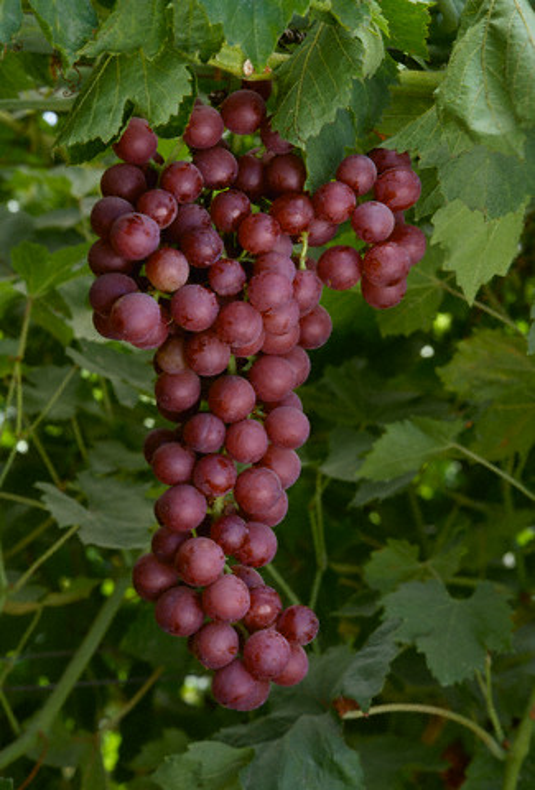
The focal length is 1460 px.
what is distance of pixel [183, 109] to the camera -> The camera depth at pixel [183, 109] is 0.563 m.
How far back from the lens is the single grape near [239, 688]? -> From where the picture was taken, the single grape near [239, 688] is about 0.566 m away.
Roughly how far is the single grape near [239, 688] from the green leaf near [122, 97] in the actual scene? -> Straight-line distance, the single grape near [239, 688] to the green leaf near [122, 97]: 0.231 m.
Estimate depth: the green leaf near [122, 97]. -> From the lens, the green leaf near [122, 97] is about 0.552 m away.
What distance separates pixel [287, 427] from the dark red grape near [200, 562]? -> distance from pixel [287, 427] to the dark red grape near [200, 562] is roughly 0.067 m
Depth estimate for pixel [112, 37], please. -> The distance between the lens and pixel [112, 37] is 0.530 m.
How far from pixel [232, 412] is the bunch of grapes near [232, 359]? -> The straight-line distance between the bunch of grapes near [232, 359] and pixel [232, 412] is 0.024 m.
